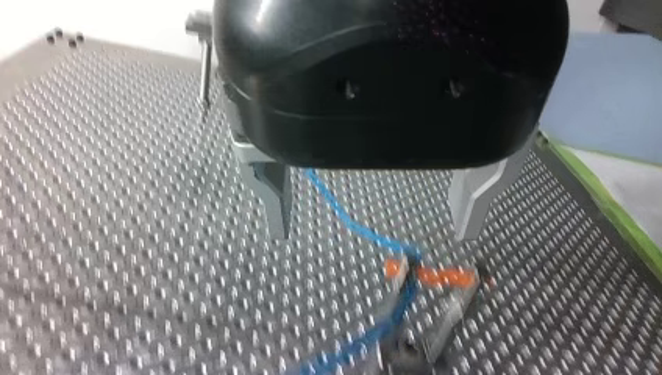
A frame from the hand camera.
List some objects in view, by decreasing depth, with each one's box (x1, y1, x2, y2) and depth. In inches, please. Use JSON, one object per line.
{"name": "blue sheet", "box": [540, 34, 662, 164], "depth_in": 43.5}
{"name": "green tape", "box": [548, 141, 662, 281], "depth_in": 25.8}

